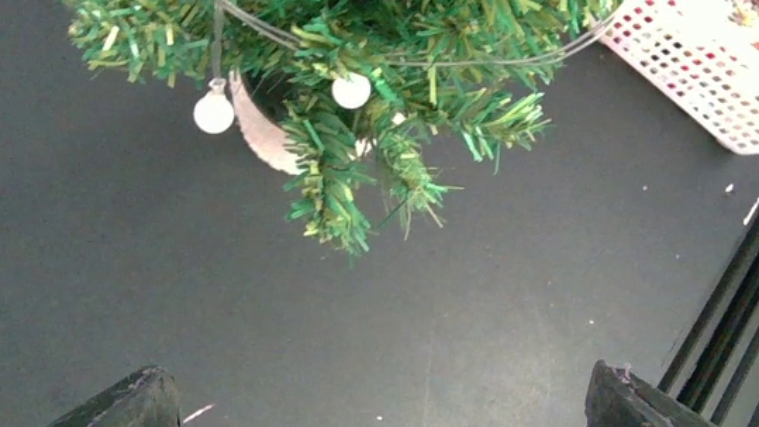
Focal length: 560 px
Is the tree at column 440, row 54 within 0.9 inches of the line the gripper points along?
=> No.
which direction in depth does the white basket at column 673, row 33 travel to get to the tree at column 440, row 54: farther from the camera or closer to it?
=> Closer.
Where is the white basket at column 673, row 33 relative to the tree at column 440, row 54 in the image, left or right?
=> Right.
